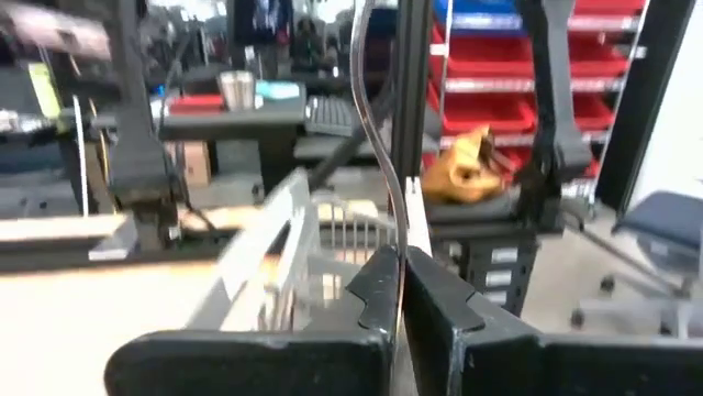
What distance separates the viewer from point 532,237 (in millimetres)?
571

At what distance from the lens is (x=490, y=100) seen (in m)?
2.11

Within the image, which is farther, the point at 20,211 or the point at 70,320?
the point at 20,211

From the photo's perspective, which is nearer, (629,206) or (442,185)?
(442,185)

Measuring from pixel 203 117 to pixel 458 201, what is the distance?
3.114 ft

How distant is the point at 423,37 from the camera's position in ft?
1.40

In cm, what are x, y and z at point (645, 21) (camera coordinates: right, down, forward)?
(168.9, -104.5, 204.4)

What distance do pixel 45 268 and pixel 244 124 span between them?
440 millimetres

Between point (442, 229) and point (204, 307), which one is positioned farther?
point (442, 229)

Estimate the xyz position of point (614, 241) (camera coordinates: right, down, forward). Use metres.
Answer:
(1.567, 0.241, 2.121)

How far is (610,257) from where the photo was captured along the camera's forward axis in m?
2.03

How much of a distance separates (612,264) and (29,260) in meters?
2.42

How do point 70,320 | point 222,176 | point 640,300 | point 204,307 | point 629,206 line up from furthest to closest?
point 222,176, point 629,206, point 640,300, point 70,320, point 204,307

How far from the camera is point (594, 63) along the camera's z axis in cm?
204.9

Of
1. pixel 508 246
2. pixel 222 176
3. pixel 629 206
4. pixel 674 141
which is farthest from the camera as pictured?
pixel 222 176

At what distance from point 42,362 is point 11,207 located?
3039 mm

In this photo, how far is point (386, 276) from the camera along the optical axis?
8.2 cm

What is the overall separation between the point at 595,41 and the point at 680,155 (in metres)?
0.83

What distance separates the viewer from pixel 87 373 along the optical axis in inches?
13.25

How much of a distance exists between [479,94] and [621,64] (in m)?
0.84

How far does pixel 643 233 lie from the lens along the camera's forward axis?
4.105ft

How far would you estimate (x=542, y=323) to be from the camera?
1.56 meters

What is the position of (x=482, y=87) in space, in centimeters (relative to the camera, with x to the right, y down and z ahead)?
(71.6, -63.7, 197.9)
